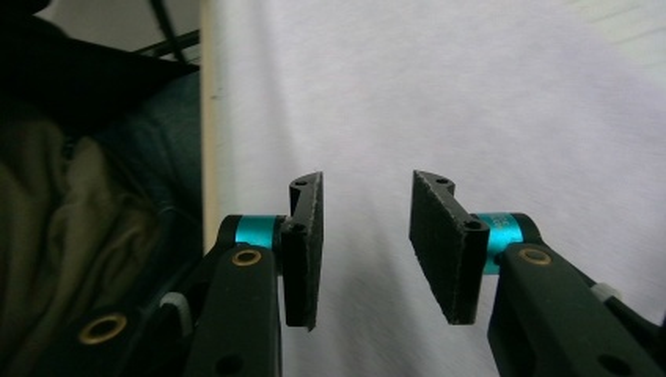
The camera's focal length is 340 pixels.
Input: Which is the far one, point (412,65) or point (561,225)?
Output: Point (412,65)
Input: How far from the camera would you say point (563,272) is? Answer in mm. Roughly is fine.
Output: 63 millimetres
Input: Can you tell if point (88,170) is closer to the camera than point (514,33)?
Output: No
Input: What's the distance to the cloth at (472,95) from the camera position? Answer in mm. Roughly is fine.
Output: 171 millimetres
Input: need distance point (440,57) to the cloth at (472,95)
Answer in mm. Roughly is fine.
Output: 33 millimetres
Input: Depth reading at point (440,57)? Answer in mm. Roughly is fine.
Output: 188 millimetres
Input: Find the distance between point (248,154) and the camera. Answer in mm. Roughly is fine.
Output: 184 millimetres
